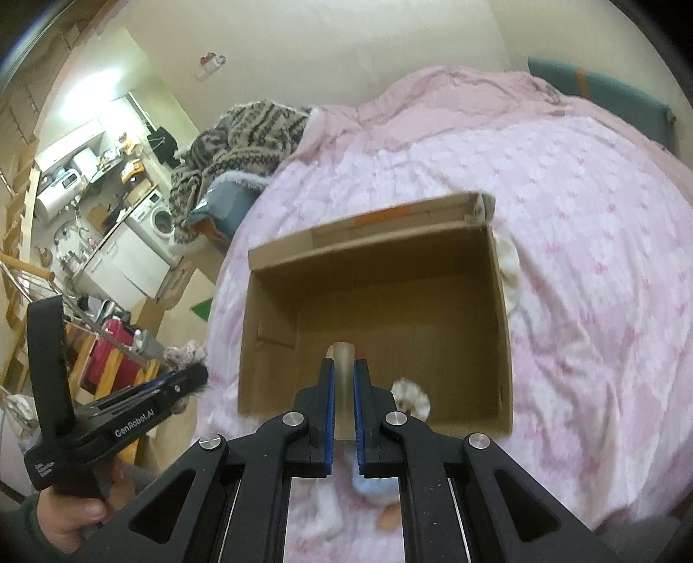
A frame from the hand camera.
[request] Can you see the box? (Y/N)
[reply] Y
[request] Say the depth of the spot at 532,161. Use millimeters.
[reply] 455
